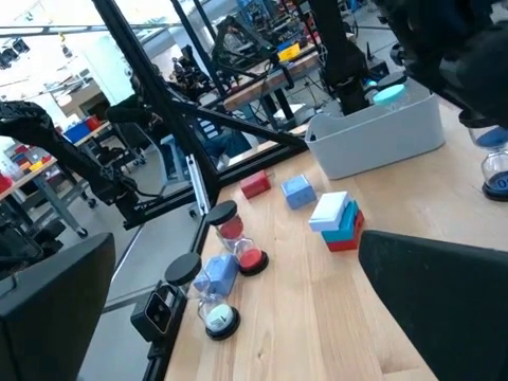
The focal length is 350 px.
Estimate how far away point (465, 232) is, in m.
0.349
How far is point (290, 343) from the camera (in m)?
0.347
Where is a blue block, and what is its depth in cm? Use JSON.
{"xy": [298, 191], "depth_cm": 56.1}
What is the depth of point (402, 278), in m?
0.087
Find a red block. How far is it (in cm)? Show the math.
Pixel: (254, 184)
Edge pixels: (242, 191), (267, 178)
Apparent size = sqrt((267 - 242)**2 + (191 - 178)**2) = 28 px
True size ~ 5.5 cm
Depth = focal length * true size / apparent size = 350 * 5.5 / 28 = 68.8 cm
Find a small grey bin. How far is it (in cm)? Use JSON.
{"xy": [366, 139], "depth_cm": 52.1}
